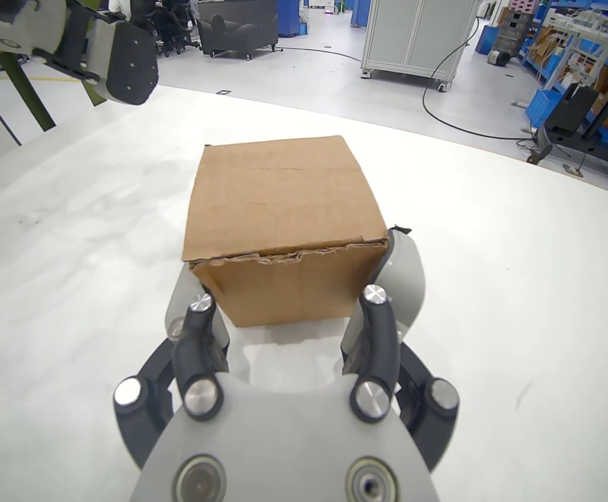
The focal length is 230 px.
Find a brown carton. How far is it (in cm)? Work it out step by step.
Pixel: (286, 239)
Endpoints: (184, 240), (384, 223)
Apparent span = √((384 − 184)² + (240 − 223)²) = 201 px
Physical span ≈ 8.0 cm
Depth = focal length × physical span ÷ apparent span = 230 × 8.0 ÷ 201 = 9.2 cm
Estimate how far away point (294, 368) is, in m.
0.14
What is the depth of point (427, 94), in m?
2.14
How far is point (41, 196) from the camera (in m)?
0.25
